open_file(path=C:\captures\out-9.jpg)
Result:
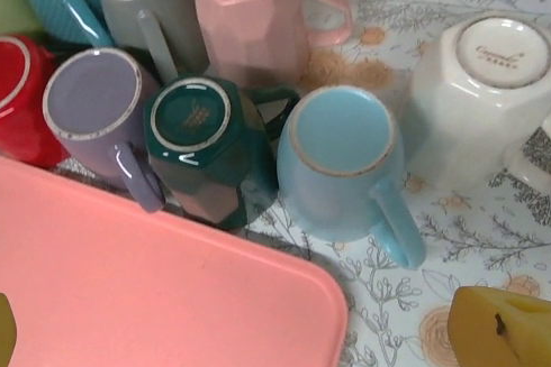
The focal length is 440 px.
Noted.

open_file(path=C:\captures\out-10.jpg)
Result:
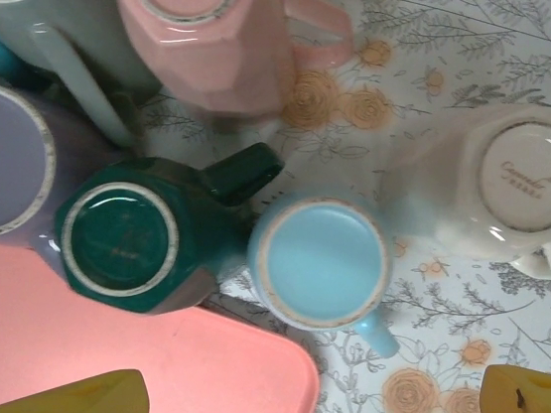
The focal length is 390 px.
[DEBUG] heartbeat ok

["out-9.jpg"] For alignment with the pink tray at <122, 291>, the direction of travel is left.
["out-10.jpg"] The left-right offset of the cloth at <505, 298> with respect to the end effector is 13.9 cm right.
